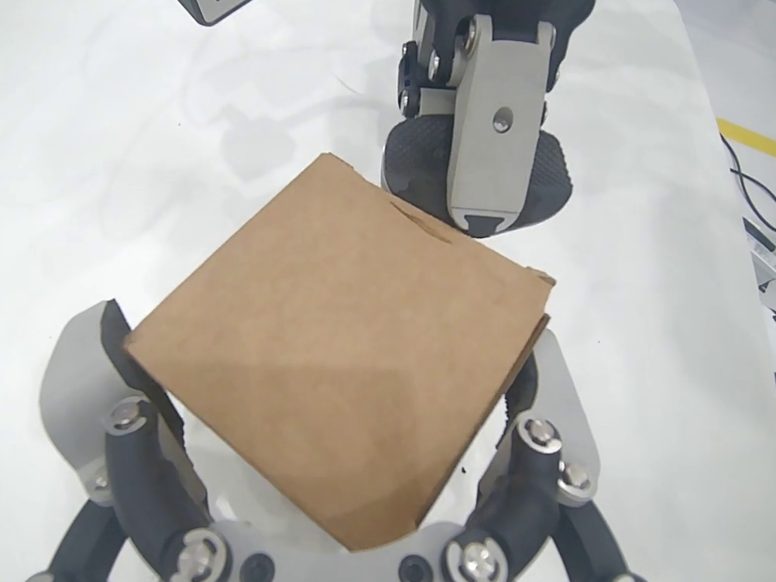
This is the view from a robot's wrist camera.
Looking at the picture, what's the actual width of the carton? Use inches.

about 3.2 inches

